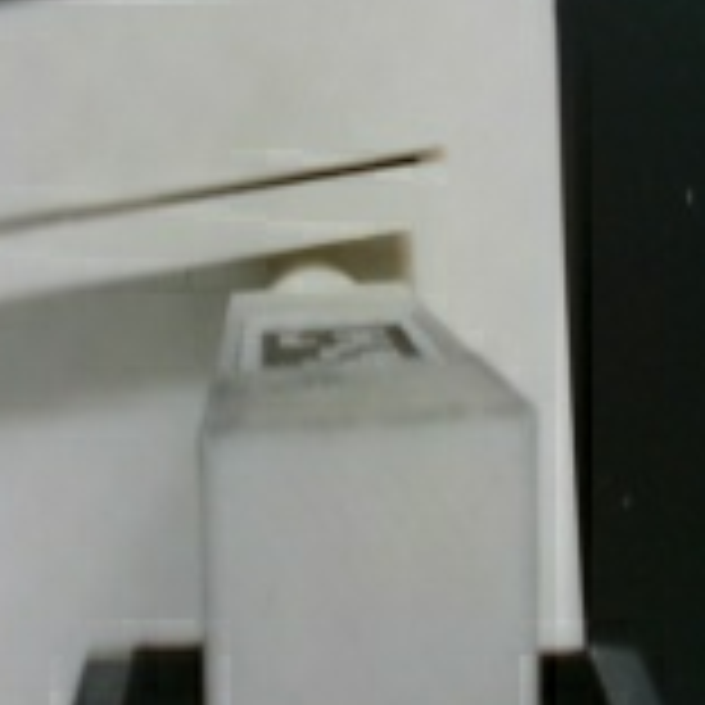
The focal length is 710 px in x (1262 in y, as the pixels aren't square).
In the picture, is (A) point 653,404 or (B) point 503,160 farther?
(A) point 653,404

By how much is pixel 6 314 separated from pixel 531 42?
0.112m

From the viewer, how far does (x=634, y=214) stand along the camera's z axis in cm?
16.4

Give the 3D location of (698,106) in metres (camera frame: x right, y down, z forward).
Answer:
(0.077, -0.031, 0.163)

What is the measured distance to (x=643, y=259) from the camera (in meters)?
0.164

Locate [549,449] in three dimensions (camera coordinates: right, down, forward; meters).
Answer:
(0.036, 0.010, 0.134)

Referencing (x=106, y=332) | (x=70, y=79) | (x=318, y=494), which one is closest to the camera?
(x=318, y=494)

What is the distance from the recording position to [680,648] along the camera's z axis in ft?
0.557

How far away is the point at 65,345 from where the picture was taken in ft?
0.497

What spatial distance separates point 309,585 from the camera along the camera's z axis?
2.67 inches

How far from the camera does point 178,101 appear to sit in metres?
0.126

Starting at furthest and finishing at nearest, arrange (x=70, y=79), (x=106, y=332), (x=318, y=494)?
(x=106, y=332) → (x=70, y=79) → (x=318, y=494)

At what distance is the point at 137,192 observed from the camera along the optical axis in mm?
126

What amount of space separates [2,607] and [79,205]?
6.1cm

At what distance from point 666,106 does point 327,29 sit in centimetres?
8.2

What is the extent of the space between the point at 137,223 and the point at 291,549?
0.072m

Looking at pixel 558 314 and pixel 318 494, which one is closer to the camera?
pixel 318 494

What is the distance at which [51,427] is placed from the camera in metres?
0.152

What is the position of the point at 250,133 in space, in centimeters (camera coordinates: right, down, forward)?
(-1.8, -2.2, 12.7)

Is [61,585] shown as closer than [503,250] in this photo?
No

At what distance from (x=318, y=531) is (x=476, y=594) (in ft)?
0.051

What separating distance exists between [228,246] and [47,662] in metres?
0.072

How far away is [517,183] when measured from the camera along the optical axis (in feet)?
0.433
